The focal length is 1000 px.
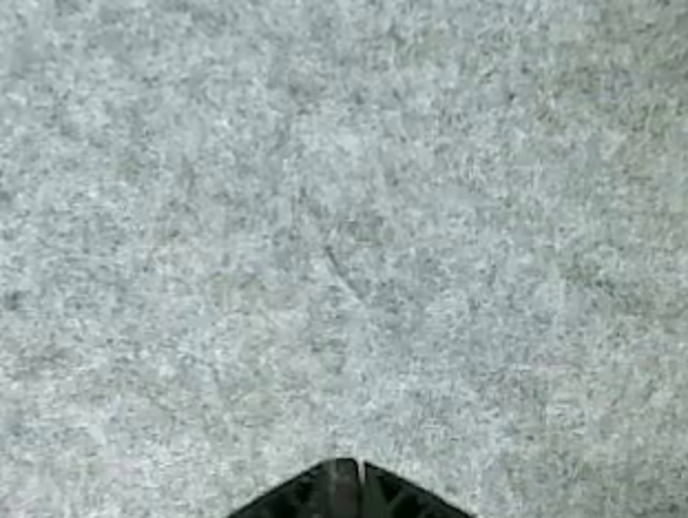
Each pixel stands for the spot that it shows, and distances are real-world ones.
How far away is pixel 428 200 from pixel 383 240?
0.48 inches

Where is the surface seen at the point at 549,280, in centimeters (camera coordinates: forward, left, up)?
(20.5, -4.2, -0.4)

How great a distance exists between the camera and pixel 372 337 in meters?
0.209

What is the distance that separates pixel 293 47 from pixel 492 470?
0.319ft

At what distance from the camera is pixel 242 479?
0.217 m

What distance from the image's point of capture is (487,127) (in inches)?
7.86

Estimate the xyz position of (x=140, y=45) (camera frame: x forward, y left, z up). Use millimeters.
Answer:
(199, 39, 41)

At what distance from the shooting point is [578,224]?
203 mm

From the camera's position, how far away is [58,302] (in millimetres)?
210

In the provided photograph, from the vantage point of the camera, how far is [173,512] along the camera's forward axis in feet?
0.717

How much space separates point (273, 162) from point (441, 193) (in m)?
0.034

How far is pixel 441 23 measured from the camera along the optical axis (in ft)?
0.643

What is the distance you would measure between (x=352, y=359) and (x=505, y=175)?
0.049m

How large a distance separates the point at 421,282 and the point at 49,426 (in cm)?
8.4

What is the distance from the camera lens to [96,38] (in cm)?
19.9

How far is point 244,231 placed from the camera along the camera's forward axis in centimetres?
20.6

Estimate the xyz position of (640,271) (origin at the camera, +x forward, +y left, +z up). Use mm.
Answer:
(204, -61, -2)

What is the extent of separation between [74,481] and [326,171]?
0.283 feet
